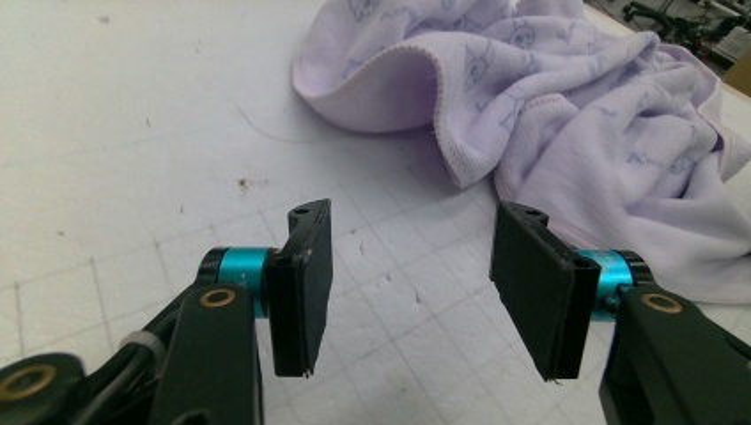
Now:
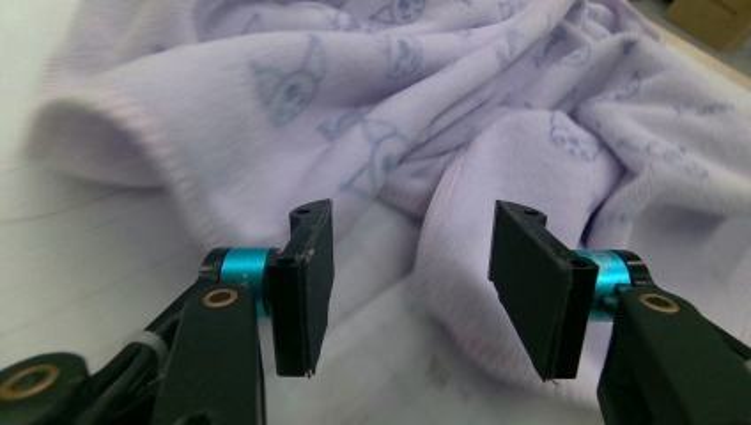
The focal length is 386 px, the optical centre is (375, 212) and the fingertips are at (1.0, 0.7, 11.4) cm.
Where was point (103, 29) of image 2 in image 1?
[332, 38]
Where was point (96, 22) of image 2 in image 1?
[326, 34]
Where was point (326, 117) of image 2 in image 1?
[480, 99]
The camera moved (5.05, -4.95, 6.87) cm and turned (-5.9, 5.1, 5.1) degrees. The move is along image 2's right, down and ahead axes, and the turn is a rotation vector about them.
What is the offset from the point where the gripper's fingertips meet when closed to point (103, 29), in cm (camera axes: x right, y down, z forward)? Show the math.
Match in image 1: (332, 38)
Lens distortion: small
Without the rotation = (332, 38) rotated by (5.9, -5.1, -5.1) degrees = (275, -9)
Disparity in x = 275 - 103 = 172 px
Pixels from centre = 275 - 375 = -100 px
Depth = (focal length · move right - pixels from centre · move ahead) / disparity = (386 · 5.05 - (-100) · 6.87) / 172 = (1949.3 - (-687)) / 172 = 2636.3 / 172 = 15.3 cm
Right of the camera ≈ -10.9 cm
Down from the camera ≈ -7.4 cm
Offset = (right, down, depth) - fingertips = (-10.9, -7.4, 15.3) - (1.0, 0.7, 11.4) = (-11.9, -8.1, 3.9) cm
Between the fingers? no
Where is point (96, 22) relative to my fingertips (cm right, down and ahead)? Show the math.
Match in image 1: (326, 34)
Lens distortion: small
Without the rotation = (326, 34) rotated by (5.9, -5.1, -5.1) degrees = (268, -13)
Disparity in x = 268 - 96 = 172 px
Pixels from centre = 268 - 375 = -107 px
Depth = (focal length · move right - pixels from centre · move ahead) / disparity = (386 · 5.05 - (-107) · 6.87) / 172 = (1949.3 - (-735.09)) / 172 = 2684.39 / 172 = 15.6 cm
Right of the camera ≈ -11.4 cm
Down from the camera ≈ -7.8 cm
Offset = (right, down, depth) - fingertips = (-11.4, -7.8, 15.6) - (1.0, 0.7, 11.4) = (-12.4, -8.5, 4.2) cm
Between the fingers? no
